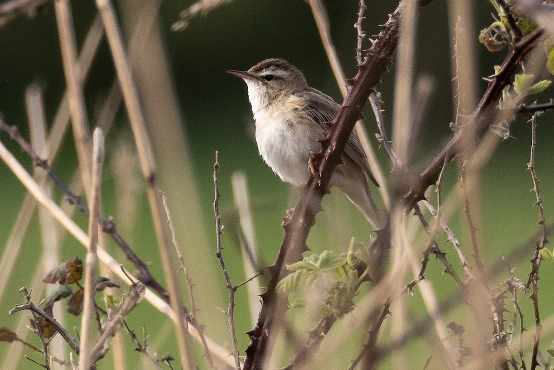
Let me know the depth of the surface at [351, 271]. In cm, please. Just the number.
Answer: 35.3
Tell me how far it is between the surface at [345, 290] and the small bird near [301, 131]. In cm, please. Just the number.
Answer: 29.0
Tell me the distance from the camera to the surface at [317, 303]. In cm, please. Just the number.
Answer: 35.2
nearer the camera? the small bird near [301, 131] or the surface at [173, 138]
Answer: surface at [173, 138]
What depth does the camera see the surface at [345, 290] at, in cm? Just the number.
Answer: 35.3
